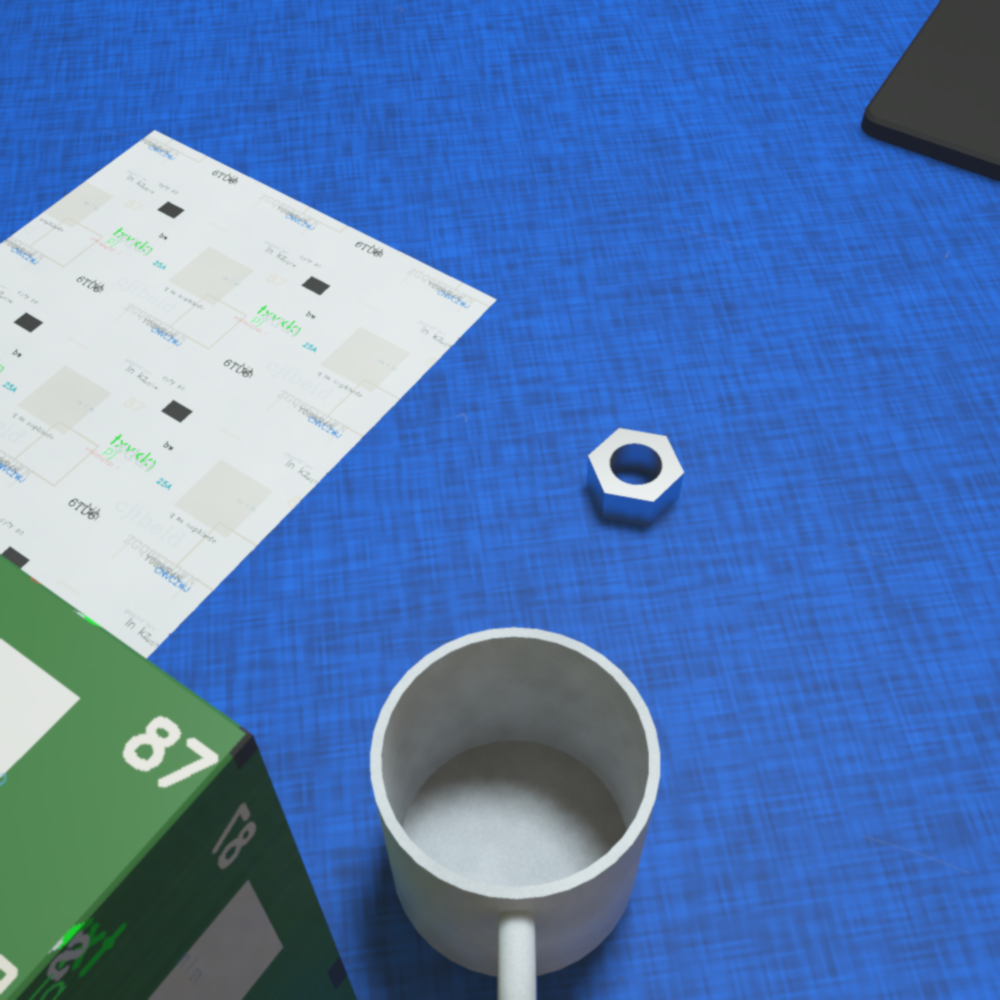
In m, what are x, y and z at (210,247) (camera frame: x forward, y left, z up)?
(0.565, 0.134, 0.117)

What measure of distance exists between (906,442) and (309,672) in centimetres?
25.5

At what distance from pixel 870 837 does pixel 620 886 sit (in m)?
0.10

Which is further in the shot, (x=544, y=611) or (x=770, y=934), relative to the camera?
(x=544, y=611)

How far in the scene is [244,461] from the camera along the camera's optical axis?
49.1 centimetres

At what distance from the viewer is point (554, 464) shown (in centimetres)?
49.0

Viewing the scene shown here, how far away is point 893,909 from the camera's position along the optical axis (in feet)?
1.26

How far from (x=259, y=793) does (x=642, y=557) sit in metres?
0.26

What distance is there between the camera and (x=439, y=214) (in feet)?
1.90

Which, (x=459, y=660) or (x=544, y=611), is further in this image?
(x=544, y=611)

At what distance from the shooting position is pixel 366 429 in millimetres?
501

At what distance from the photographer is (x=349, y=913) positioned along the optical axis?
38.6cm

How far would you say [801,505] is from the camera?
1.566 ft

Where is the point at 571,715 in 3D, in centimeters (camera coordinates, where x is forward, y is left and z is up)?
(38.9, -2.3, -6.9)

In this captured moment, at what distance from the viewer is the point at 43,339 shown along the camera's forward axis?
0.53 m

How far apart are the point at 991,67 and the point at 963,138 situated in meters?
0.06

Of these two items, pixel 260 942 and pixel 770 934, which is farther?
pixel 770 934
